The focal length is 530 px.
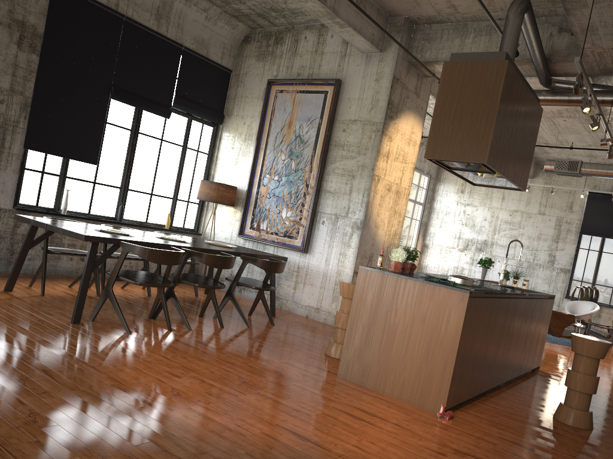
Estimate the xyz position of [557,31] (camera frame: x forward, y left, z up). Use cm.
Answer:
(768, -363, 311)

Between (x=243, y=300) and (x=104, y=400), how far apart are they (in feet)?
19.4

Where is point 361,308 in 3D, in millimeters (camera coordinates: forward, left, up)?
(5765, -602, -676)

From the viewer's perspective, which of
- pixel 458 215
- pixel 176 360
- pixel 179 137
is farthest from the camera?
pixel 458 215

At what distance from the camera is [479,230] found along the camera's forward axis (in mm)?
18921

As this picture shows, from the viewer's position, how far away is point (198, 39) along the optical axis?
10046 millimetres

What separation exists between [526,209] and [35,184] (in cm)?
1528

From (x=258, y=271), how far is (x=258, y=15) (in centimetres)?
481

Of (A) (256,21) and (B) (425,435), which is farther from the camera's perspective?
(A) (256,21)

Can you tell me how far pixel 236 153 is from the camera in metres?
10.7

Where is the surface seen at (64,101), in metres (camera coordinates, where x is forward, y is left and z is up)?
(8.23, 3.76, 2.26)

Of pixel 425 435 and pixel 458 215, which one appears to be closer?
pixel 425 435

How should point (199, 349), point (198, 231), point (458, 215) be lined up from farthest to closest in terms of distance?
point (458, 215)
point (198, 231)
point (199, 349)

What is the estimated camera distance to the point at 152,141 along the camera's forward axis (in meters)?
9.76

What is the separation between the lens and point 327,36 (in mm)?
9603

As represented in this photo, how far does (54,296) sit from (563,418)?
639cm

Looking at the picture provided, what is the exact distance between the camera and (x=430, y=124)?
15676 mm

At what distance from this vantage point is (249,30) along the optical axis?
35.2 ft

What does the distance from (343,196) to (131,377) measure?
5.43 m

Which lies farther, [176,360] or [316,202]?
[316,202]

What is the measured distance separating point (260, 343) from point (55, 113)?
4.86 metres

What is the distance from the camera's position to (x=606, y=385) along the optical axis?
8.50m

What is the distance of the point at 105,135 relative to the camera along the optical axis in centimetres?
897
